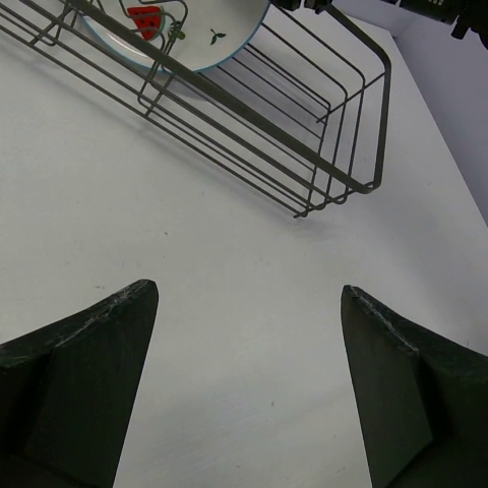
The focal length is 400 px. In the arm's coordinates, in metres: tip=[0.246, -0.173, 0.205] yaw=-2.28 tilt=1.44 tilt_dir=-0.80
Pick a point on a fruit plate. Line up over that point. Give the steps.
Fruit plate: pixel (208, 31)
Going straight down, the gripper lands at: (113, 380)
Gap right in the image ~ 0.009 m
Gap up in the image ~ 0.323 m
Image right, in the arm's axes = (cos(yaw), sin(yaw)) = (cos(-2.28), sin(-2.28)) = (-0.651, -0.759)
Image up, in the arm's axes = (-sin(yaw), cos(yaw)) = (0.759, -0.651)
Move = gap right * image right + gap up * image up = 0.009 * (-0.651, -0.759) + 0.323 * (0.759, -0.651) = (0.239, -0.217) m
Goal = tip + move = (0.246, -0.173) + (0.239, -0.217) = (0.485, -0.390) m
Length of the move = sqrt(0.239**2 + (-0.217)**2) = 0.323 m
Lined up already (within 0.02 m)? 0.323 >= 0.02, so no
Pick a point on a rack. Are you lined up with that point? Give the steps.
Rack: pixel (308, 126)
Going straight down, the gripper lands at: (113, 380)
Gap right in the image ~ 0.189 m
Gap up in the image ~ 0.353 m
Image right, in the arm's axes = (cos(yaw), sin(yaw)) = (cos(-2.28), sin(-2.28)) = (-0.651, -0.759)
Image up, in the arm's axes = (-sin(yaw), cos(yaw)) = (0.759, -0.651)
Move = gap right * image right + gap up * image up = 0.189 * (-0.651, -0.759) + 0.353 * (0.759, -0.651) = (0.145, -0.373) m
Goal = tip + move = (0.246, -0.173) + (0.145, -0.373) = (0.391, -0.546) m
Length of the move = sqrt(0.145**2 + (-0.373)**2) = 0.400 m
Lined up (within 0.02 m)? 0.400 >= 0.02, so no
